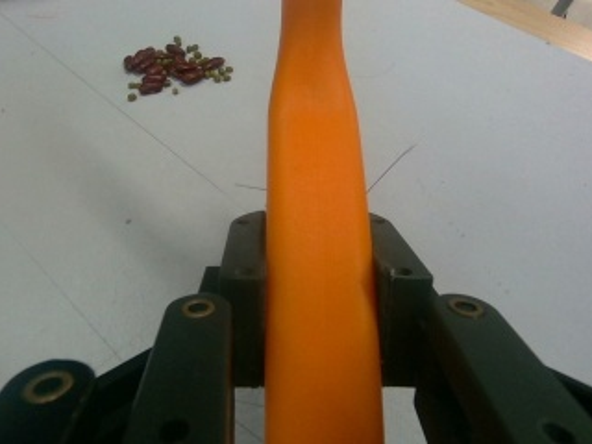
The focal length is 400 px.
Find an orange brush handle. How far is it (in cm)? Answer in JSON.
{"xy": [322, 376], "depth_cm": 7.3}
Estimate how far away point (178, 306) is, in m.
0.072
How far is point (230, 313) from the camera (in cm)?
7.0
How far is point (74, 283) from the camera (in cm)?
18.6
